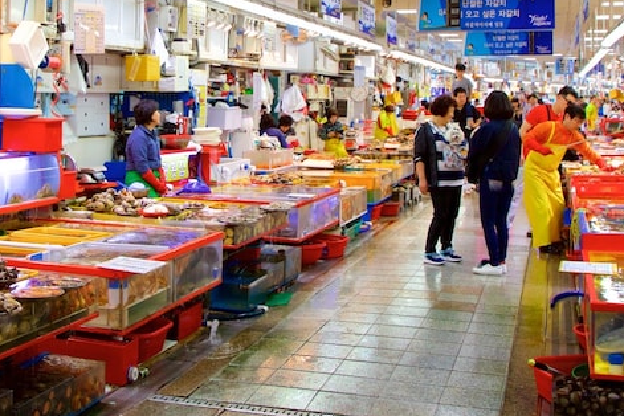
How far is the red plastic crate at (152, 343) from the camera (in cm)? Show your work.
Endpoints: (169, 319), (135, 364)
True span ≈ 37.7 cm
Span in pixels = sqrt((169 - 135)^2 + (364 - 319)^2) = 56 px
Focal length ≈ 860 px
Distance = focal length * true span / span in pixels = 860 * 37.7 / 56 = 579.0 cm
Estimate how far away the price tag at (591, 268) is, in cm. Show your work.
Endpoints: (558, 266), (618, 269)
True span ≈ 31.8 cm
Span in pixels = sqrt((618 - 558)^2 + (269 - 266)^2) = 60 px
Distance = focal length * true span / span in pixels = 860 * 31.8 / 60 = 455.8 cm
